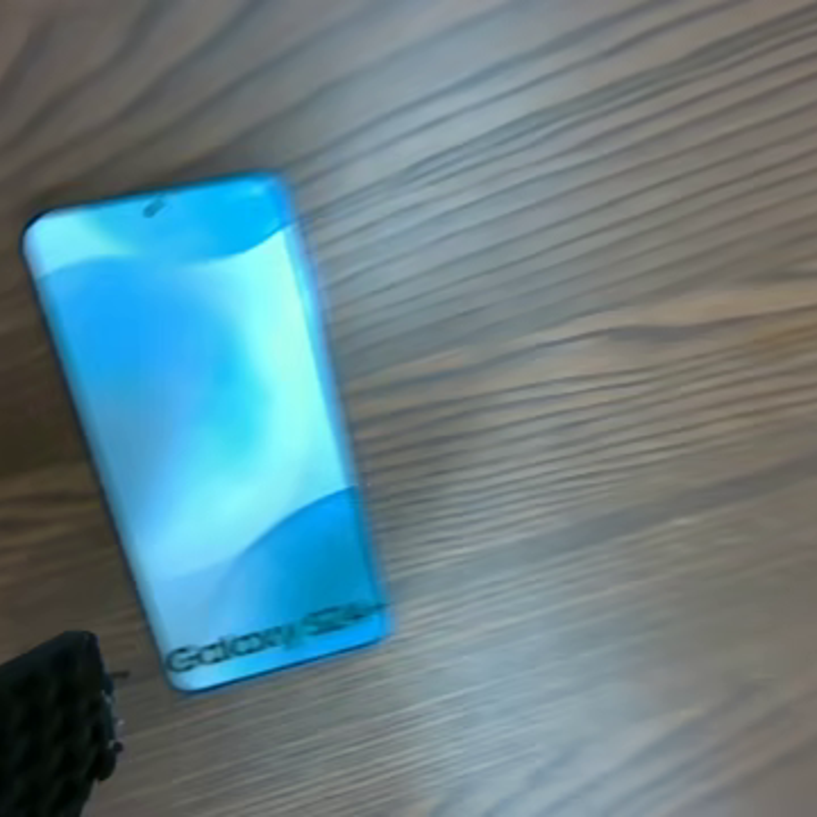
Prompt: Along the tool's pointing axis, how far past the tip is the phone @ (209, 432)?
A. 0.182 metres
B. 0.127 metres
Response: B

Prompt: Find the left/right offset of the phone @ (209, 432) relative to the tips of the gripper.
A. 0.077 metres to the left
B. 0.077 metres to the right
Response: A

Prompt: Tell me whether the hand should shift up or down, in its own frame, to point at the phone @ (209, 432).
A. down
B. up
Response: A

